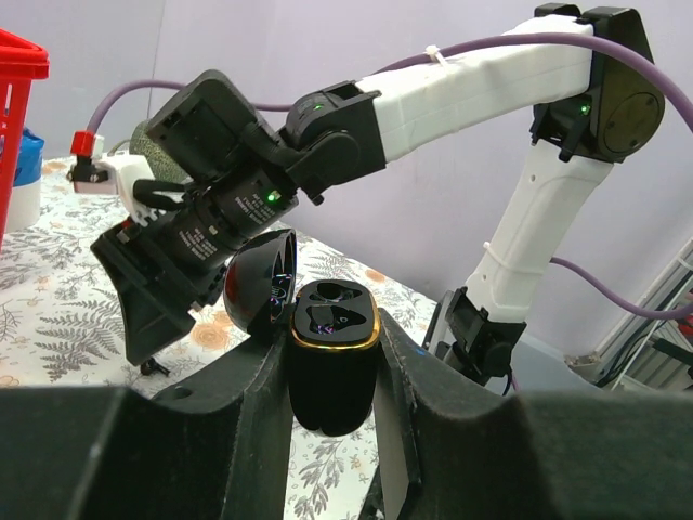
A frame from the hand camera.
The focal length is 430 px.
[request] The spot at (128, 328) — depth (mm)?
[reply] I'd estimate 360 mm.
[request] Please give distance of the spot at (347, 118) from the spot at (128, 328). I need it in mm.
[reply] The distance is about 251 mm.
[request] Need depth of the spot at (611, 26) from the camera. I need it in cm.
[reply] Roughly 30.3 cm.
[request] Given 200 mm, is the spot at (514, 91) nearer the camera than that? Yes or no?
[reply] No
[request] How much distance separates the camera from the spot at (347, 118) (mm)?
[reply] I'd estimate 304 mm.
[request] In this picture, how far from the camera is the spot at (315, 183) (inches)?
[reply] It's roughly 12.3 in from the lens.
